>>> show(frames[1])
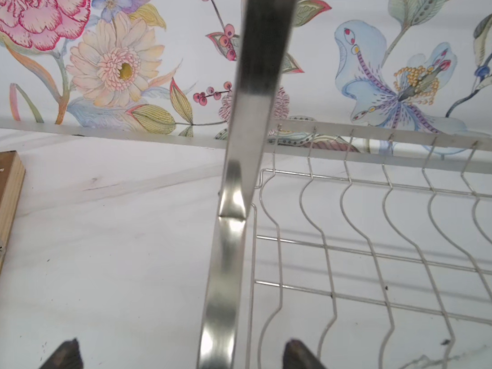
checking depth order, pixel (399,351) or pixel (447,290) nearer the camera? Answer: Pixel (399,351) is in front.
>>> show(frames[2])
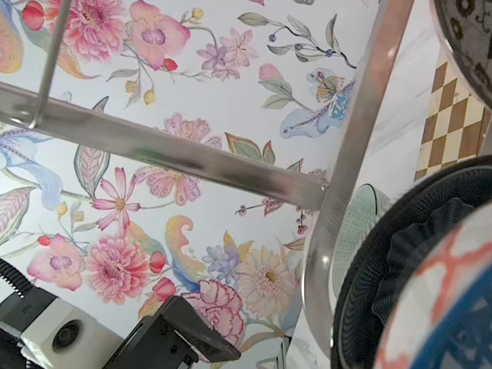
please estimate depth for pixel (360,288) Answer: Around 135 millimeters.
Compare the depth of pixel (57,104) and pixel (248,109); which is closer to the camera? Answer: Pixel (57,104), it seems.
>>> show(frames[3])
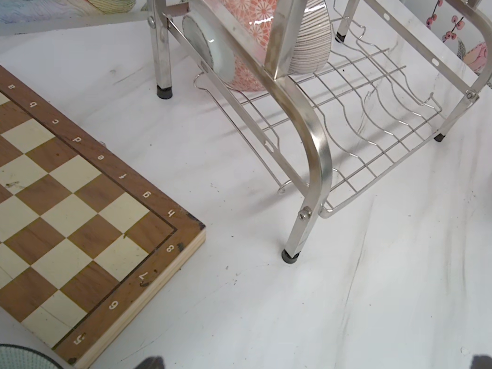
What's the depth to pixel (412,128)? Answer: Depth: 430 millimeters.
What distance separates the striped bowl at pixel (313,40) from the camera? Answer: Maybe 310 millimeters.
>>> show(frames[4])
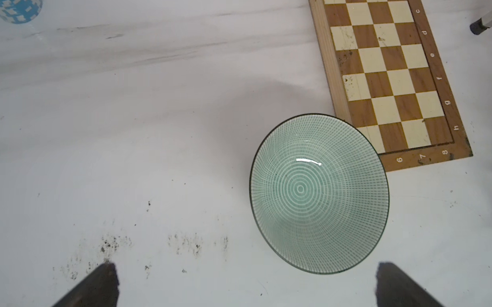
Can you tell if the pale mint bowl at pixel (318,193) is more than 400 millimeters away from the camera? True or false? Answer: false
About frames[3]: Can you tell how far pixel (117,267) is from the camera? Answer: About 258 millimeters from the camera.
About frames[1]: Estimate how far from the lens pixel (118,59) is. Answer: 372 millimeters or so.
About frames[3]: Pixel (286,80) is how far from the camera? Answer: Roughly 207 millimeters.
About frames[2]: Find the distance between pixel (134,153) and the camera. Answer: I'd say 185 millimeters.
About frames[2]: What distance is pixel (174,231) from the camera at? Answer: Depth: 861 millimeters.
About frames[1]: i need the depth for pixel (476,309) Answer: It's about 296 millimeters away.
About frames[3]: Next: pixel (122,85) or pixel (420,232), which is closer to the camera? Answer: Pixel (420,232), I think.
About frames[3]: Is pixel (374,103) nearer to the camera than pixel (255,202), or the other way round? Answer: Pixel (255,202) is closer to the camera.
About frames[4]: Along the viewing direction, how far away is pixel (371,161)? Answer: Around 227 millimeters.
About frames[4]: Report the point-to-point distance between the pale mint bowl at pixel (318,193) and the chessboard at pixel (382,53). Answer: Roughly 153 millimeters.
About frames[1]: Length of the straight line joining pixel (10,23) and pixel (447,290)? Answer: Just about 548 millimeters.
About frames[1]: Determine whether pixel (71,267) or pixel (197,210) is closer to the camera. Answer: Closer: pixel (71,267)
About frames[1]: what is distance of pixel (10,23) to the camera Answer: Pixel (10,23) sits about 332 millimeters away.
